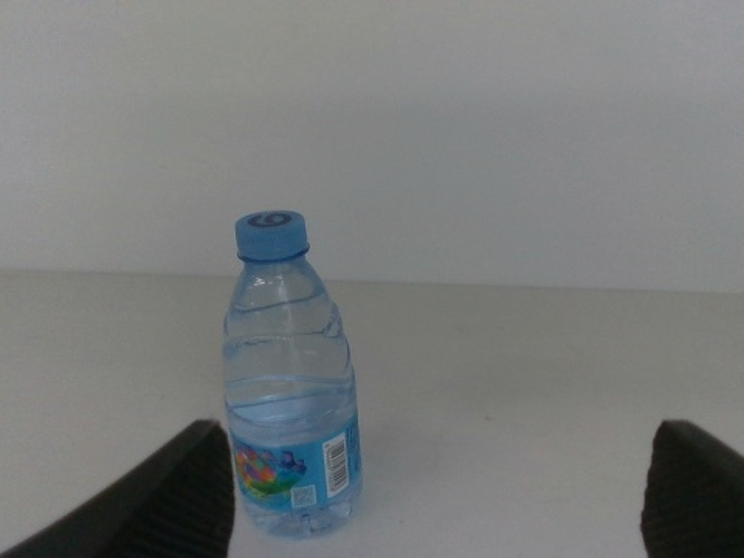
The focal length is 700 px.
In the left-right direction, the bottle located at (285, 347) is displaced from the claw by 0.061m to the left.
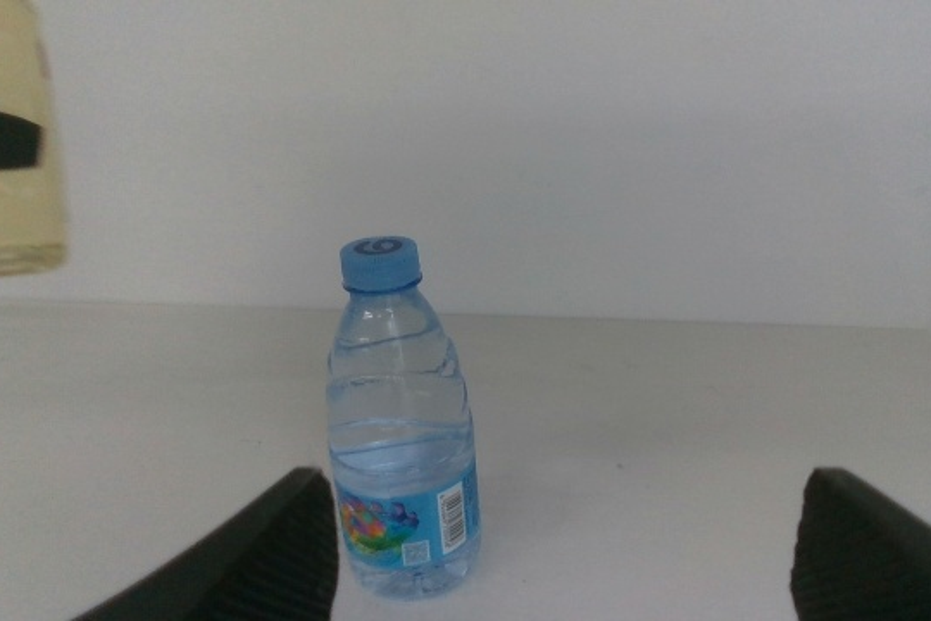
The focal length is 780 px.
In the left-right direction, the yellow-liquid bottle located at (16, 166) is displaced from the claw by 0.249m to the left.
